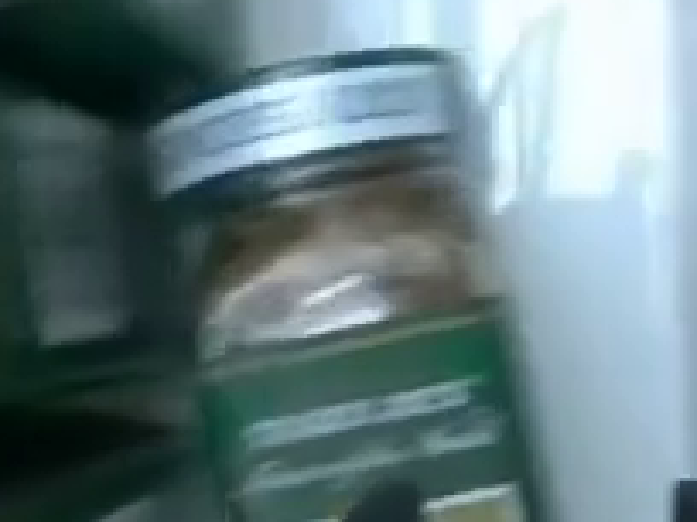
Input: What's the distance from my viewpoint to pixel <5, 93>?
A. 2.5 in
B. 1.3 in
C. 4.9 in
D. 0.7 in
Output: C. 4.9 in
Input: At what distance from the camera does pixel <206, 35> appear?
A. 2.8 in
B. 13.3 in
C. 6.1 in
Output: C. 6.1 in
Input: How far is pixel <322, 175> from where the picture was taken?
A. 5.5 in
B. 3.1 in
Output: A. 5.5 in
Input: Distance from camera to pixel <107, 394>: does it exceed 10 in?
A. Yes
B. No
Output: B. No
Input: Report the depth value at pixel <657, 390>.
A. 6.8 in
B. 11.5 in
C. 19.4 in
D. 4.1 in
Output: A. 6.8 in
